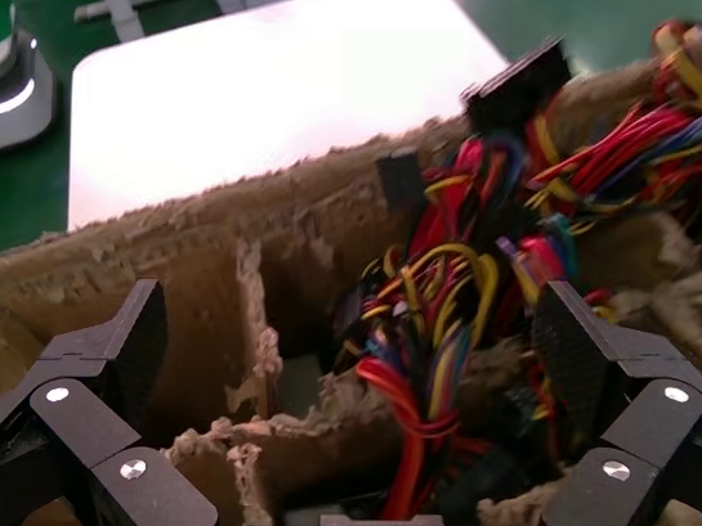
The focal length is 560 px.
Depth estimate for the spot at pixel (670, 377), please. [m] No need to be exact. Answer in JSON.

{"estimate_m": 0.11}

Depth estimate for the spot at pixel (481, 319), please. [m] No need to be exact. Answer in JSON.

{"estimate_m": 0.22}

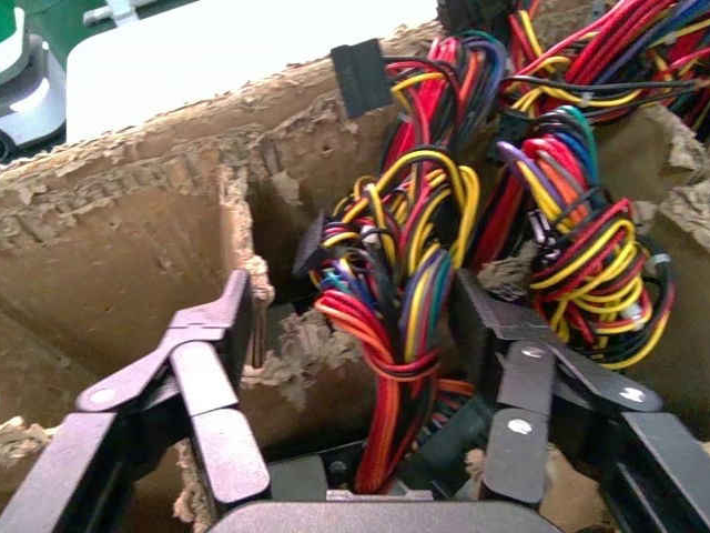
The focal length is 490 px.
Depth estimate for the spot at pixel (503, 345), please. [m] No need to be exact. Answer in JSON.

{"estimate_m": 0.12}

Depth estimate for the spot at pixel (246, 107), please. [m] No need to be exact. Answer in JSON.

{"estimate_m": 0.19}

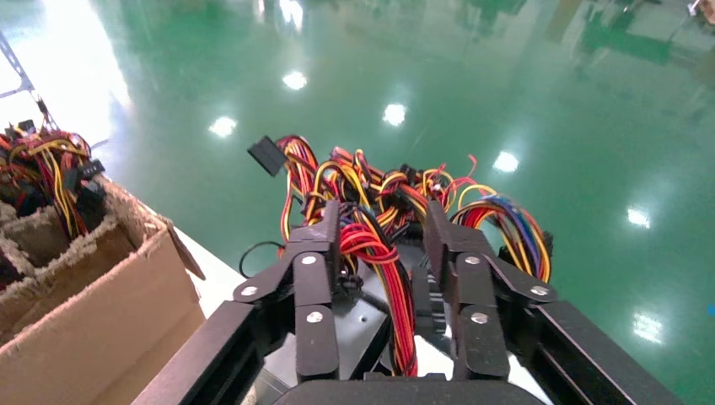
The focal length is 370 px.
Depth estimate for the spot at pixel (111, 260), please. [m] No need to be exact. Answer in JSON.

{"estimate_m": 0.41}

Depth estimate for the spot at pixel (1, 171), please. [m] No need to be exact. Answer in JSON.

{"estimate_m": 0.39}

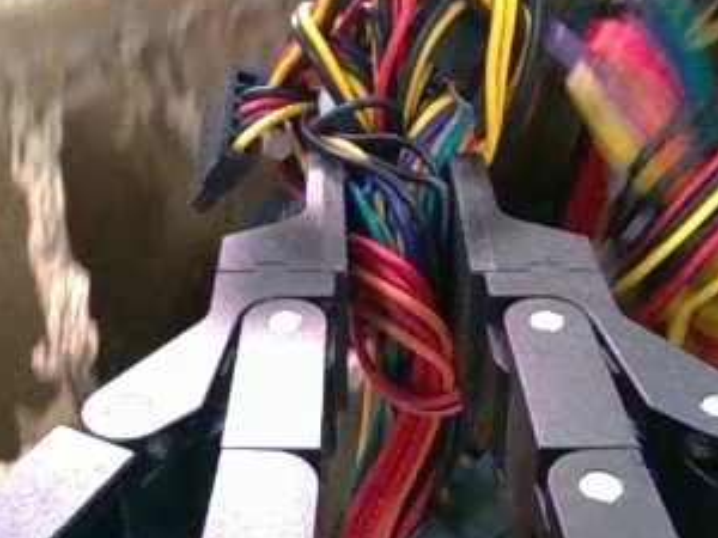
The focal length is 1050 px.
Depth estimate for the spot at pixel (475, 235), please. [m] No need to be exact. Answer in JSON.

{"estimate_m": 0.13}

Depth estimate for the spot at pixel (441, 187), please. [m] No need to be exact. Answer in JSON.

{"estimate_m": 0.15}

